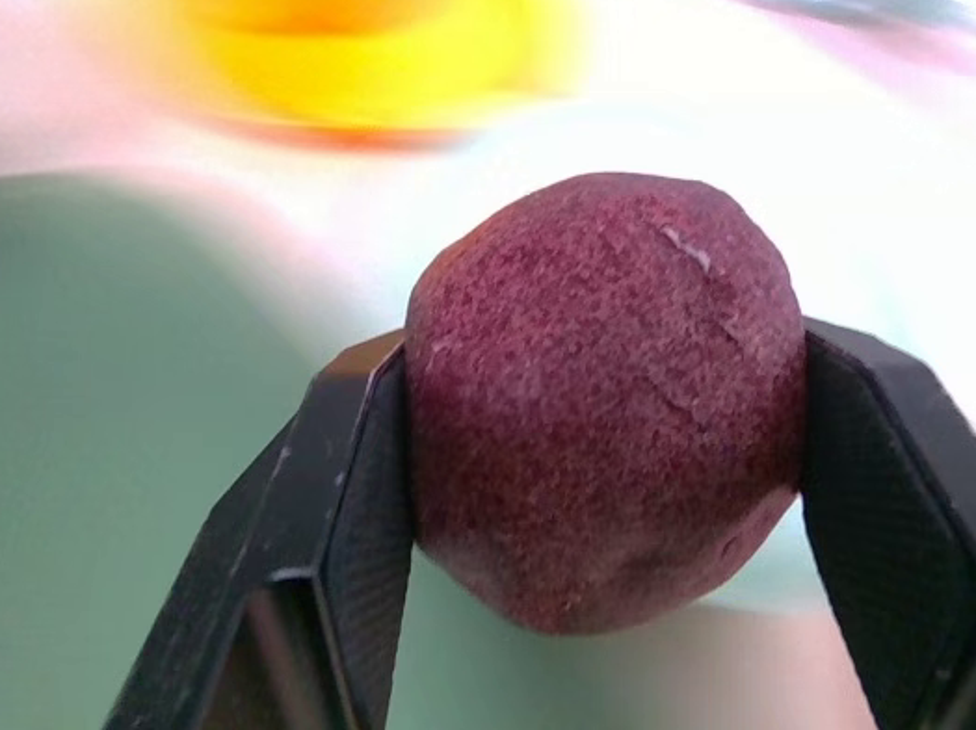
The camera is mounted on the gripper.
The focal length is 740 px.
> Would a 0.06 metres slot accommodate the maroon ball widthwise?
Yes
